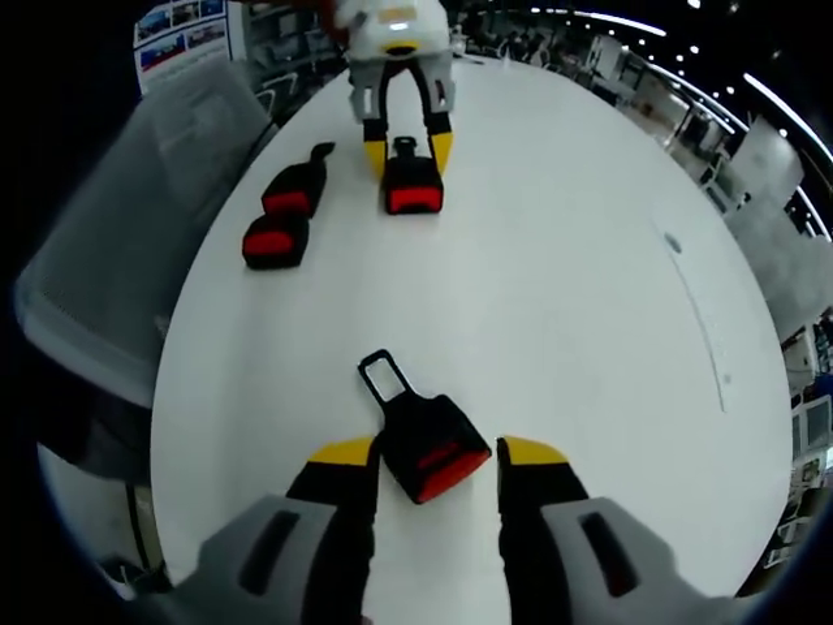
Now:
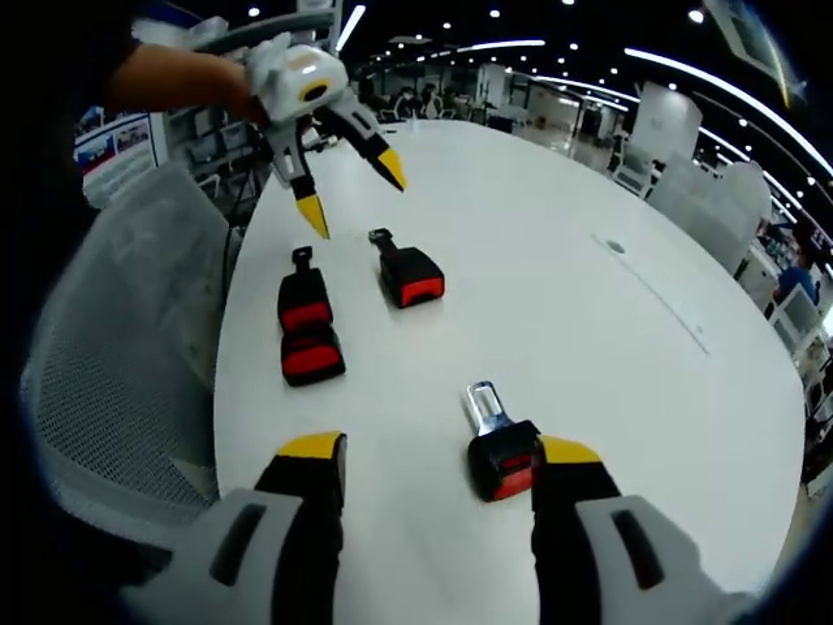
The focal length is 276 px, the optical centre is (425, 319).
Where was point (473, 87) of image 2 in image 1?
[584, 52]
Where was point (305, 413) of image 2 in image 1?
[251, 295]
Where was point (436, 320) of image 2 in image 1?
[420, 237]
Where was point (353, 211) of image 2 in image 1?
[395, 118]
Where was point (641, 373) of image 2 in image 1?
[641, 392]
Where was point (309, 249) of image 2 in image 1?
[331, 145]
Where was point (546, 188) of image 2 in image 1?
[620, 157]
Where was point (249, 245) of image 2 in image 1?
[281, 136]
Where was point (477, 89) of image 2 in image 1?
[588, 54]
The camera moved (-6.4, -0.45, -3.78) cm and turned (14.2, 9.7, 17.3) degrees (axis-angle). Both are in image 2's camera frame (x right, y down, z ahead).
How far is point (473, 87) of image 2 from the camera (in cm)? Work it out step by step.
In image 1: (584, 52)
Lens distortion: too large to triangulate
Depth by eye ≈ 428.2 cm
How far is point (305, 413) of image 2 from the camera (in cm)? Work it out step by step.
In image 1: (251, 295)
Lens distortion: too large to triangulate
Depth by eye ≈ 19.2 cm
